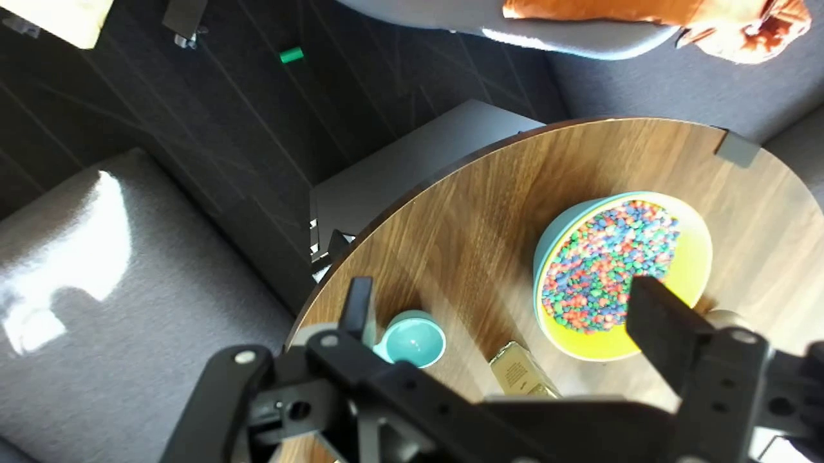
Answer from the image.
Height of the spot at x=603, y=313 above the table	1.9 in
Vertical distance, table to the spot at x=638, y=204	2.4 in
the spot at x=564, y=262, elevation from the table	1.8 in
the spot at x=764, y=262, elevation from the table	0.0 in
